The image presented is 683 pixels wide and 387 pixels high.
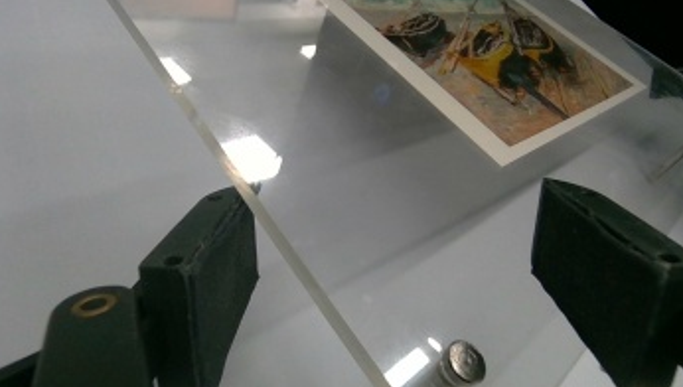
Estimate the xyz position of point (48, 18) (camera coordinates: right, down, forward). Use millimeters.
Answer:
(-108, -64, 158)

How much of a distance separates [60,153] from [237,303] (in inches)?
3.41

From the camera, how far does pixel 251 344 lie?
0.128 m

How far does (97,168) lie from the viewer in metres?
0.136

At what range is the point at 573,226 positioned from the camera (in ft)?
0.289

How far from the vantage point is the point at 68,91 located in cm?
14.6

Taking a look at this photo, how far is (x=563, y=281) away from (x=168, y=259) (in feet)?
0.260

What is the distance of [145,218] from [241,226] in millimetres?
61

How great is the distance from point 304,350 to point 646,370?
8.9 cm

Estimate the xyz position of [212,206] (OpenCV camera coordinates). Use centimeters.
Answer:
(-2.6, 0.3, 8.8)

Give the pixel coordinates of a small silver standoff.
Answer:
[455,364]

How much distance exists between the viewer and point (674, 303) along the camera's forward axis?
6.8 centimetres

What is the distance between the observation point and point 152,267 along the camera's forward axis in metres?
0.067

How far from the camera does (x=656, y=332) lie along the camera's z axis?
0.070 m

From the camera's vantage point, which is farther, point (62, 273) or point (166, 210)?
point (166, 210)

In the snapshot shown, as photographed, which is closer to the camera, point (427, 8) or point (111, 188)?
point (111, 188)

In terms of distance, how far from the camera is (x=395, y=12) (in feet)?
0.687

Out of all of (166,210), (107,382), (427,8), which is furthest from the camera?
(427,8)
